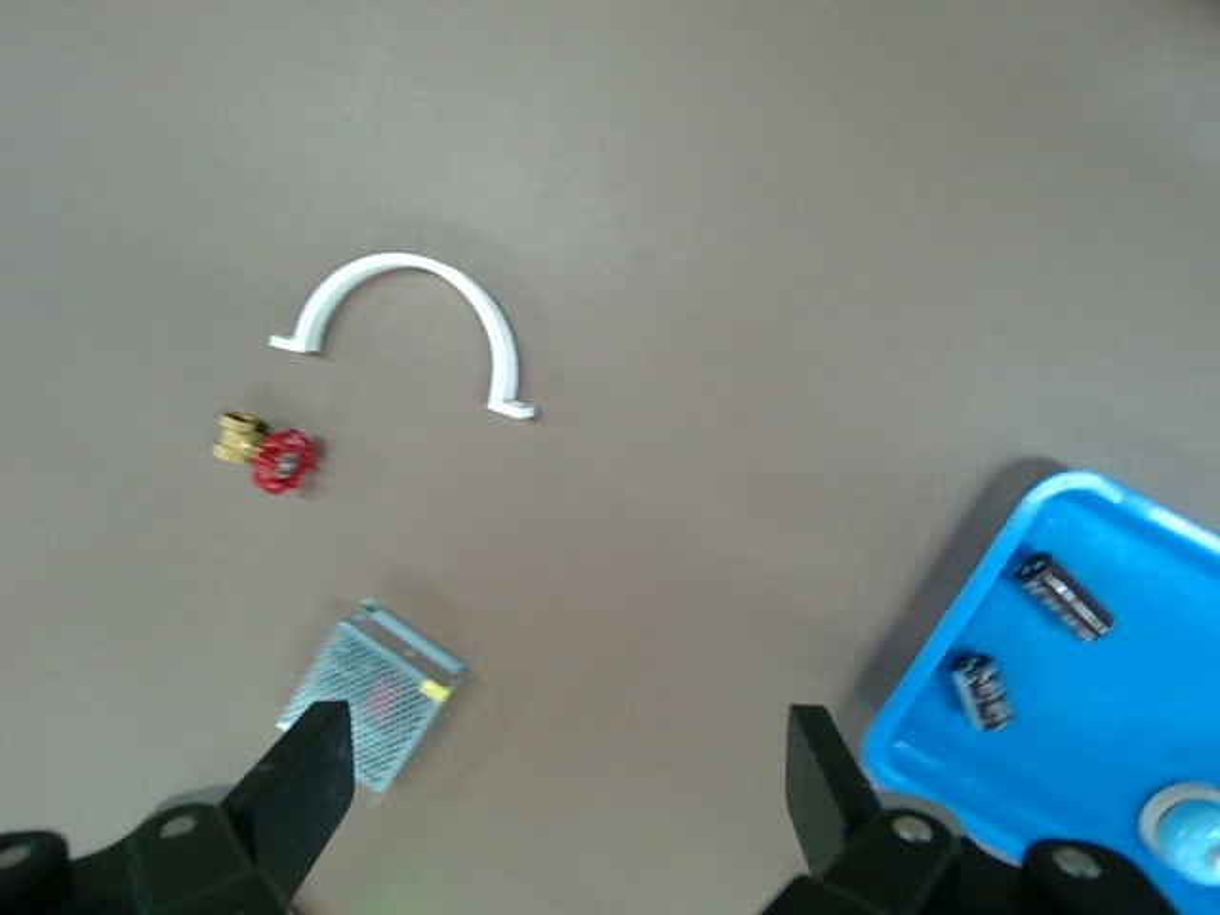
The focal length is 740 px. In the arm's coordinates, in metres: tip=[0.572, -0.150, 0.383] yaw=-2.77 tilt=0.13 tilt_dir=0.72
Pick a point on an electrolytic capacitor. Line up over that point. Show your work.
Electrolytic capacitor: at (1043, 580)
Spot straight below the gripper: (666, 480)
Error right in the picture ≈ 0.254 m
Error up in the picture ≈ -0.065 m
Picture right, in the arm's axes = (cos(yaw), sin(yaw)) = (cos(-2.77), sin(-2.77)) = (-0.932, -0.363)
Picture up, in the arm's axes = (-sin(yaw), cos(yaw)) = (0.363, -0.932)
Move = error right · picture right + error up · picture up = 0.254 · (-0.932, -0.363) + (-0.065) · (0.363, -0.932) = (-0.260, -0.032) m
Goal = tip + move = (0.572, -0.150) + (-0.260, -0.032) = (0.312, -0.182) m
Length of the move = √((-0.260)² + (-0.032)²) = 0.262 m
Already lined up (within 0.02 m)? 0.262 ≥ 0.02, so no
